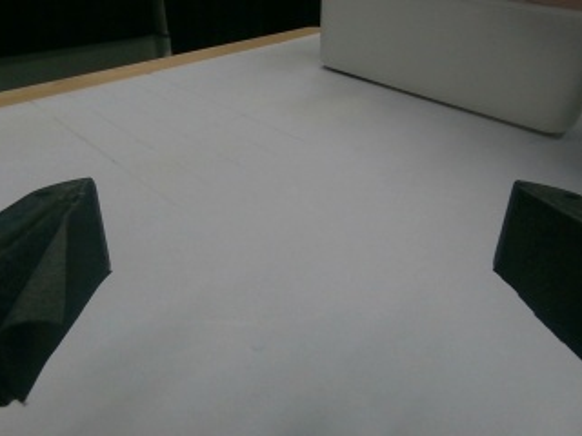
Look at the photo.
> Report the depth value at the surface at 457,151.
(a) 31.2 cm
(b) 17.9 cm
(a) 31.2 cm
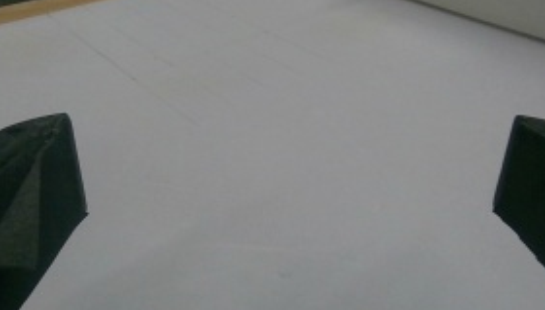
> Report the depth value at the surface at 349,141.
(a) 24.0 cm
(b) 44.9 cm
(a) 24.0 cm
